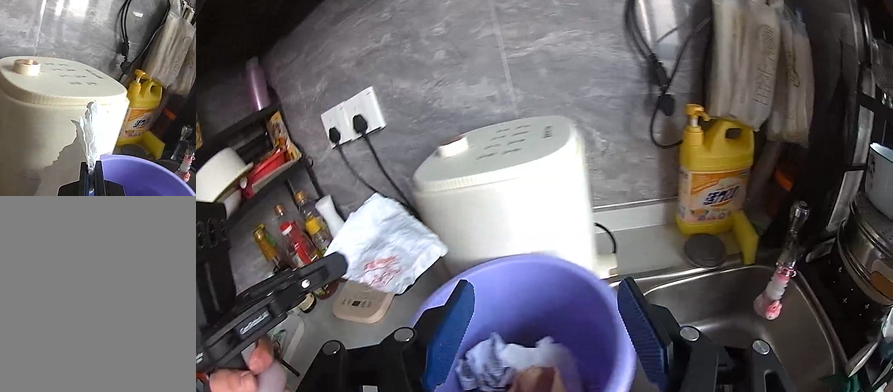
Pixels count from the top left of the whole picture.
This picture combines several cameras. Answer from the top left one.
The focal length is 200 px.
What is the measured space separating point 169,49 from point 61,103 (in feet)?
1.485

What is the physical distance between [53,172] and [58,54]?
0.924ft

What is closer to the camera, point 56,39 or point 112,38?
point 56,39

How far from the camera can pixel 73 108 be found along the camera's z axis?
0.230 m

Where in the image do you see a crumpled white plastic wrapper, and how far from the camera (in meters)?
(89, 132), 0.132 meters

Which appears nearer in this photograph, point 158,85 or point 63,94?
point 63,94

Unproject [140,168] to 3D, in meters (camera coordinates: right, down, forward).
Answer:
(0.066, 0.108, 0.295)

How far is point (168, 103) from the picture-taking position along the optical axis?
2.394 ft

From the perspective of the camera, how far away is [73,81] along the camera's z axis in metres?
0.282

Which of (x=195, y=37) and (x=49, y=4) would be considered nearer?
(x=49, y=4)

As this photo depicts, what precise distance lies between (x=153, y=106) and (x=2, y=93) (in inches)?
19.29

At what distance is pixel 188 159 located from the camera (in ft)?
1.651

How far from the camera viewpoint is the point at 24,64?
0.259m

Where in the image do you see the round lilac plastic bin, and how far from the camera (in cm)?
(171, 185), 27.5 cm

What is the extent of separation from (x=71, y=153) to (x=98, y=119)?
12.8 centimetres

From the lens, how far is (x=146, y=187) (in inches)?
11.76

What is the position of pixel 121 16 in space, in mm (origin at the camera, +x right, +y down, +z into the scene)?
(62, -212, 496)

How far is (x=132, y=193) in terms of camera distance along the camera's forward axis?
12.09 inches

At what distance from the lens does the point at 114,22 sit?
1.632 ft
